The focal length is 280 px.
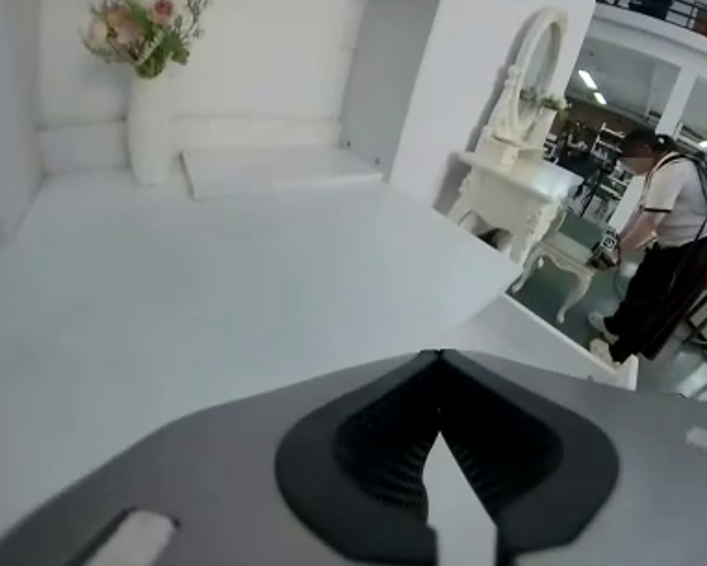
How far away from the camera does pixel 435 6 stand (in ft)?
1.147

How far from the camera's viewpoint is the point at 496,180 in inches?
37.49

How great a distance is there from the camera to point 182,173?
0.470 meters

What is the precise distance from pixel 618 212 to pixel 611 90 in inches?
113.29

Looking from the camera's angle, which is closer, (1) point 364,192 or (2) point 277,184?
(2) point 277,184

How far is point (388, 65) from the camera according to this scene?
19.11 inches

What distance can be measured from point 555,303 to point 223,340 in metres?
2.210

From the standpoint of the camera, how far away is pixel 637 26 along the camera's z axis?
1.147 metres

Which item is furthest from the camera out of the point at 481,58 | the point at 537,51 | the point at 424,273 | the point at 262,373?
the point at 537,51

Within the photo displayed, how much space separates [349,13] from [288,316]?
2.187ft

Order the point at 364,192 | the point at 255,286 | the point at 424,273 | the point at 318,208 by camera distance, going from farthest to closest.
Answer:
the point at 364,192
the point at 318,208
the point at 424,273
the point at 255,286

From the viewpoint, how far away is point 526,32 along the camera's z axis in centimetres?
75.6

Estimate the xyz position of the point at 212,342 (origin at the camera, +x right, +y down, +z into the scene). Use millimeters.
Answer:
(-131, 57, 265)

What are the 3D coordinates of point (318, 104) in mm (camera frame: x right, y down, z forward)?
(-107, -425, 611)

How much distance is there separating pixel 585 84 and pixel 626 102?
2.905 feet

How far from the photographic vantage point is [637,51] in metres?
1.324

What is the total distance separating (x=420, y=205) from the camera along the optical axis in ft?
1.821

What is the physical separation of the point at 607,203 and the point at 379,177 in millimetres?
4832

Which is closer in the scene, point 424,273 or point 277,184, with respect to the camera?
point 424,273

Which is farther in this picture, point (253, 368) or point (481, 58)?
point (481, 58)

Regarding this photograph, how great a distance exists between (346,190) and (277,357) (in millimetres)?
377

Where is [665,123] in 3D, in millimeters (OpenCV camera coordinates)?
(3412, -1662, 1519)

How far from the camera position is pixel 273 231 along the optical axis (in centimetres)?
40.5
